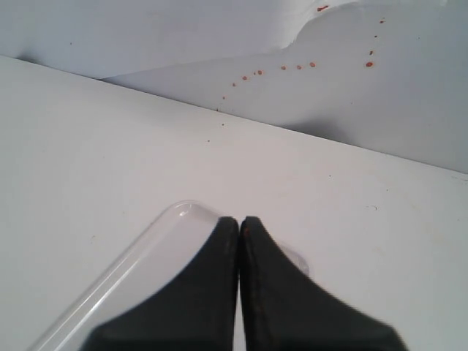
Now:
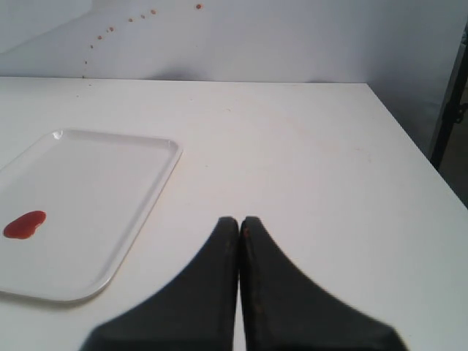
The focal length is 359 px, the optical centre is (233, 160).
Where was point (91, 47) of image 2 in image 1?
[233, 85]
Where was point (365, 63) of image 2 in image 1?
out of view
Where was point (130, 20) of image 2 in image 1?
[283, 67]
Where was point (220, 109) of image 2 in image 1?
[365, 203]
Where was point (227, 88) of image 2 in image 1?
[376, 164]
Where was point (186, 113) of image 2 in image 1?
[323, 201]
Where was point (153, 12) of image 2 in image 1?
[312, 64]
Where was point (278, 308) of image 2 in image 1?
on the gripper
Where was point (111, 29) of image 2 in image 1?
[259, 72]
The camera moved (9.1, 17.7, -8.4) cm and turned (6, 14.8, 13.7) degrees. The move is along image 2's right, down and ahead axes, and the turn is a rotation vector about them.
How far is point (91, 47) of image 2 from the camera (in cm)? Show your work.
Match in image 1: (233, 85)
Lens distortion: small
Without the rotation = (233, 85) rotated by (-6, -14.8, -13.7) degrees = (126, 135)
Shift in y = 135 − 47 = 88 px
Pixels from centre = 135 − 160 = -25 px
Depth = (focal length × move down − pixels from centre × move ahead) / shift = (359 × 17.7 − (-25) × (-8.4)) / 88 = (6354.3 − 210) / 88 = 6144.3 / 88 = 69.8 cm
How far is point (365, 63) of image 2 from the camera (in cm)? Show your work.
Match in image 1: out of view, so can't triangulate
Estimated depth ≈ 71.1 cm
